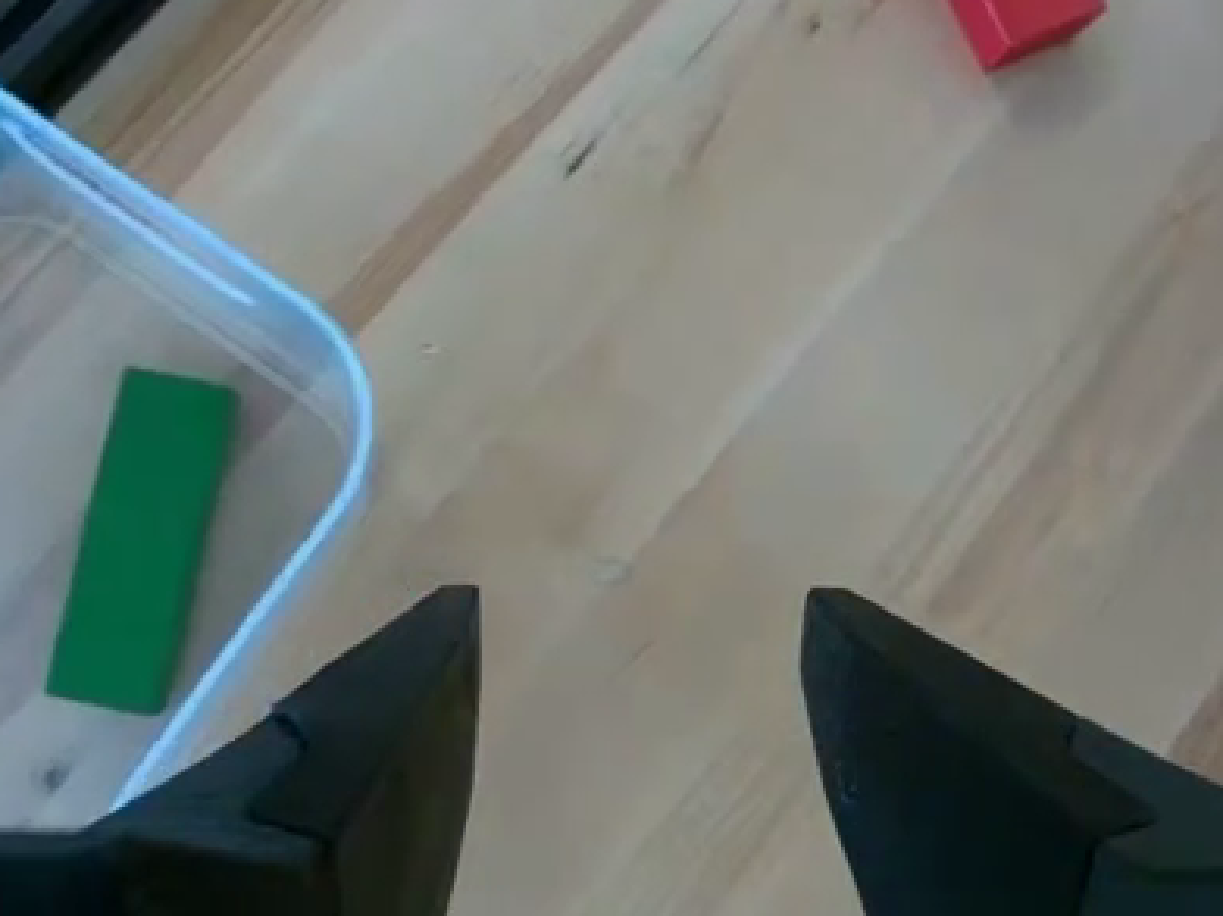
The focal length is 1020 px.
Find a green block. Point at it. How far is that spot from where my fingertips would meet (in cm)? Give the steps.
Where the fingertips would meet: pixel (660, 640), depth ≈ 11.0 cm
Green block: pixel (126, 623), depth ≈ 23.1 cm
Ahead = object depth - fingertip depth = 23.1 - 11.0 = 12.1 cm
Right of the fingertips ≈ -11.1 cm
Down from the fingertips ≈ 1.8 cm
Total distance = √(ahead² + right² + down²) = √(12.1² + (-11.1)² + 1.8²) = 16.5 cm
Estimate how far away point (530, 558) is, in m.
0.253
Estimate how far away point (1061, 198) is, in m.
0.270
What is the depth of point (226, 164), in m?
0.258
